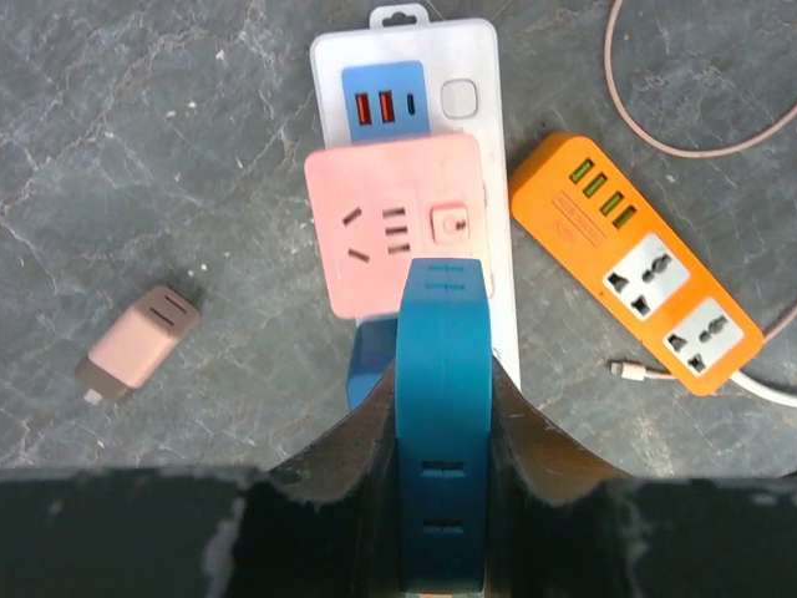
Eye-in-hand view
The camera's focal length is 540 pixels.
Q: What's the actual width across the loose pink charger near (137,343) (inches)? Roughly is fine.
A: About 1 in across.
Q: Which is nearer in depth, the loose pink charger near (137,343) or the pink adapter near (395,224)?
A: The pink adapter is nearer the lens.
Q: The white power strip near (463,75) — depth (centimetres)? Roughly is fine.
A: I'd say 23 cm.
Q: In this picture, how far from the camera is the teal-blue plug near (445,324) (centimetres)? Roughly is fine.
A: The depth is 9 cm.
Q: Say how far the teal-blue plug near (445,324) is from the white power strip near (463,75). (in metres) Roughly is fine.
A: Somewhere around 0.17 m.
